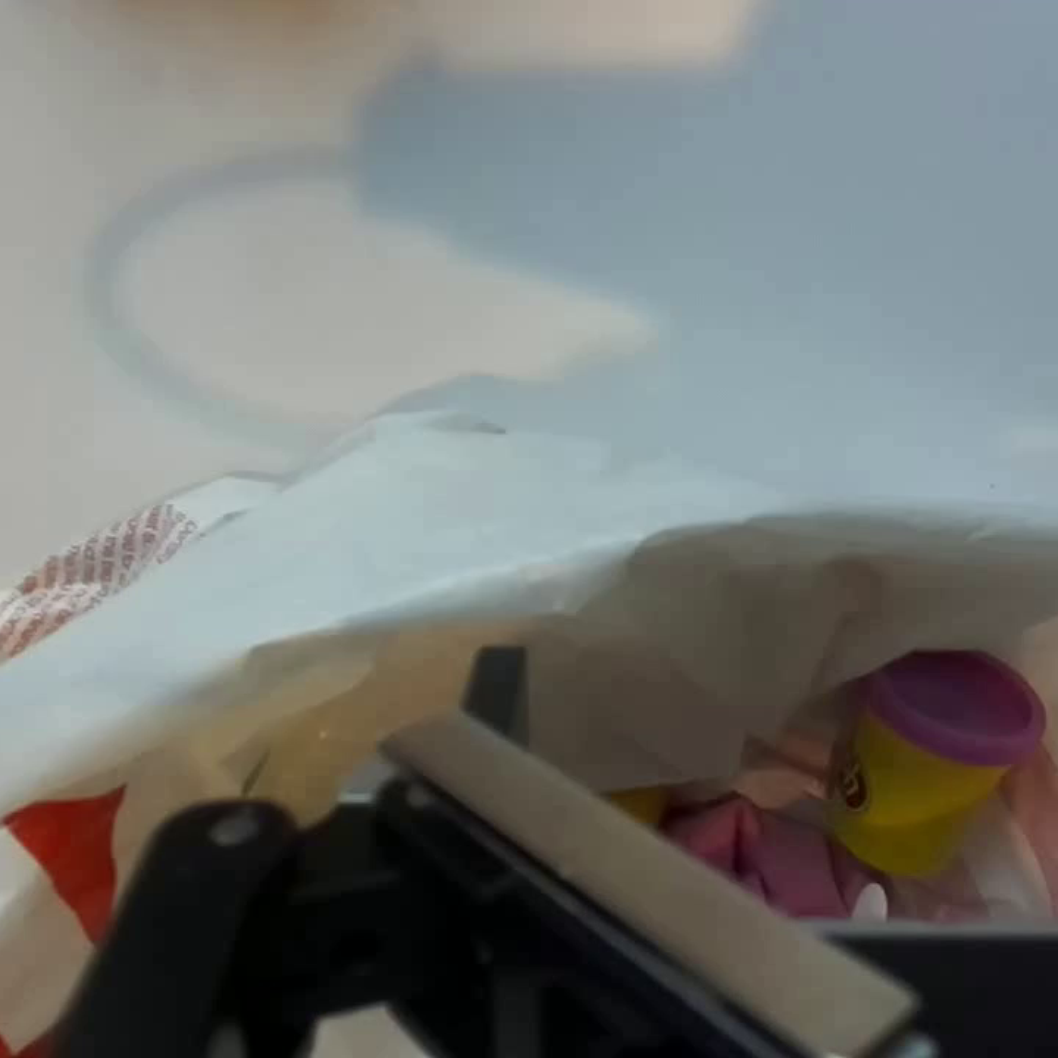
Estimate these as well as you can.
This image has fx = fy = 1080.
[request] Moving the white plastic bag near (706, 592) the least distance sideways to touch a side border, which border, right or left, would it touch?
[reply] Right.
[request] Splitting the image down the middle, would the right piece hold less or more of the purple lid near (947, 695) than the left piece?
[reply] More.
